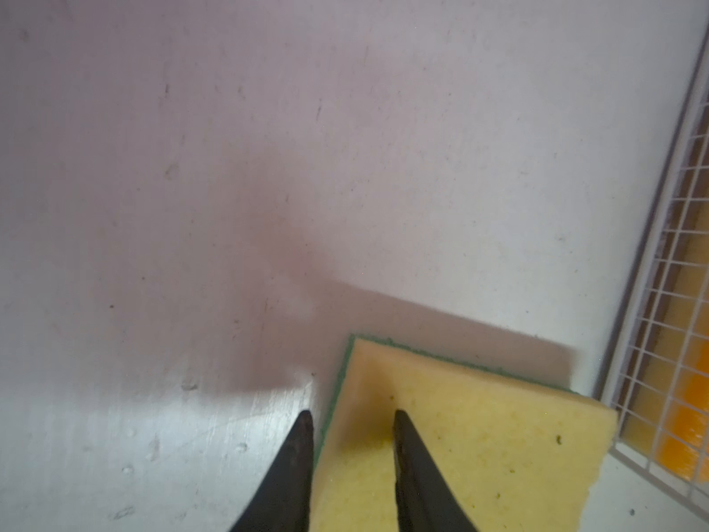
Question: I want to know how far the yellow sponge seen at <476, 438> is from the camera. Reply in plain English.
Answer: Maybe 10.6 cm.

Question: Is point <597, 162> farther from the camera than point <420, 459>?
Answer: Yes

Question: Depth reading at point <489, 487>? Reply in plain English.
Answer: Maybe 11.1 cm.

